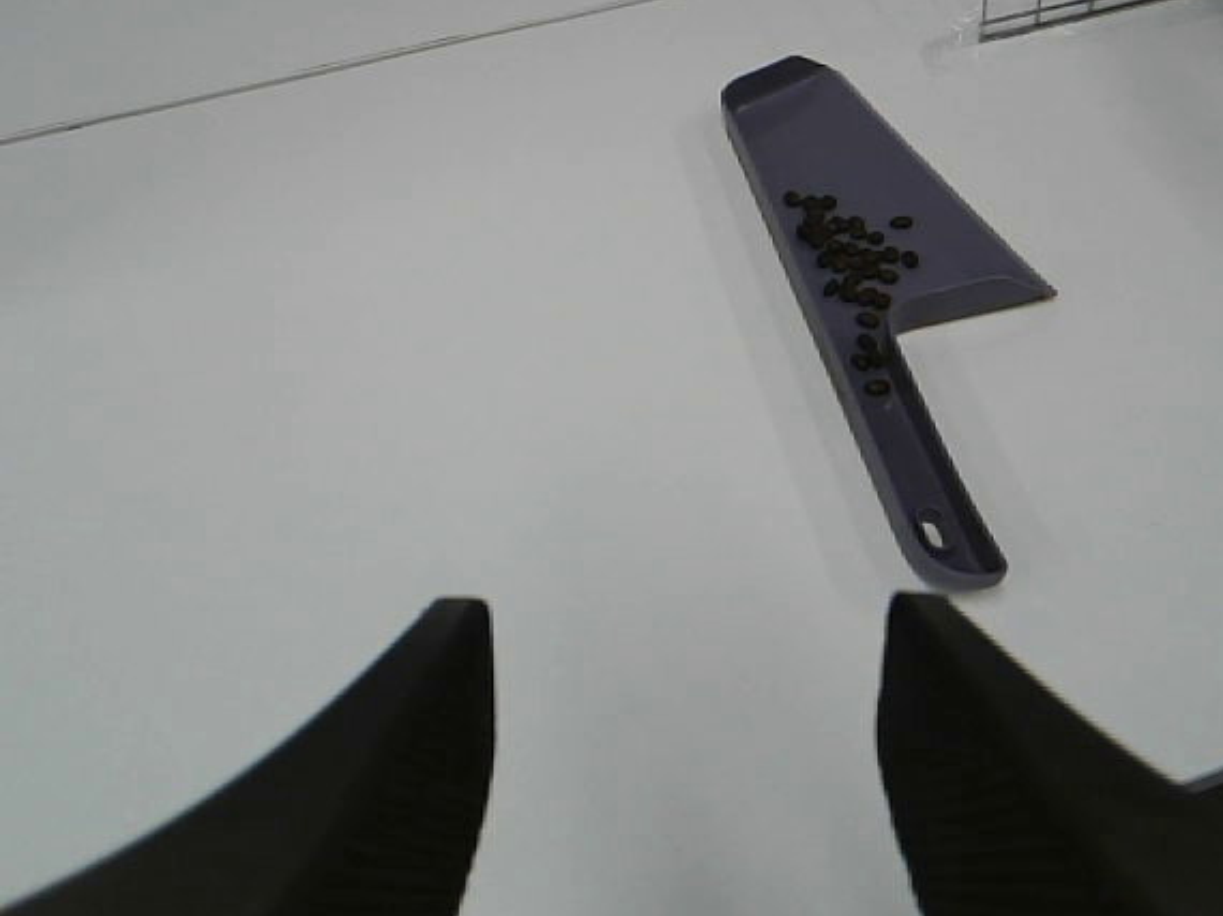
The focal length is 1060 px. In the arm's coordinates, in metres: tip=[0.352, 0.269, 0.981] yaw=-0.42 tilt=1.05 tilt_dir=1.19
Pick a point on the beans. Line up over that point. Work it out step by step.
Beans: pixel (857, 271)
Going straight down, the gripper lands: below the image
Gap right in the image ≈ 0.074 m
Gap up in the image ≈ 0.322 m
Image right, in the arm's axes = (cos(yaw), sin(yaw)) = (cos(-0.42), sin(-0.42)) = (0.913, -0.408)
Image up, in the arm's axes = (-sin(yaw), cos(yaw)) = (0.408, 0.913)
Move = gap right * image right + gap up * image up = 0.074 * (0.913, -0.408) + 0.322 * (0.408, 0.913) = (0.199, 0.264) m
Target = tip + move = (0.352, 0.269) + (0.199, 0.264) = (0.551, 0.533) m
Length of the move = sqrt(0.199^2 + 0.264^2) = 0.331 m
Lined up to begin with (within 0.02 m)? 0.331 >= 0.02, so no
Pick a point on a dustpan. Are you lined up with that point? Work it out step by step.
Dustpan: pixel (945, 279)
Going straight down, the gripper lands: below the image
Gap right in the image ≈ 0.116 m
Gap up in the image ≈ 0.318 m
Image right, in the arm's axes = (cos(yaw), sin(yaw)) = (cos(-0.42), sin(-0.42)) = (0.913, -0.408)
Image up, in the arm's axes = (-sin(yaw), cos(yaw)) = (0.408, 0.913)
Move = gap right * image right + gap up * image up = 0.116 * (0.913, -0.408) + 0.318 * (0.408, 0.913) = (0.236, 0.243) m
Target = tip + move = (0.352, 0.269) + (0.236, 0.243) = (0.588, 0.512) m
Length of the move = sqrt(0.236^2 + 0.243^2) = 0.339 m
Lined up (within 0.02 m)? 0.339 >= 0.02, so no
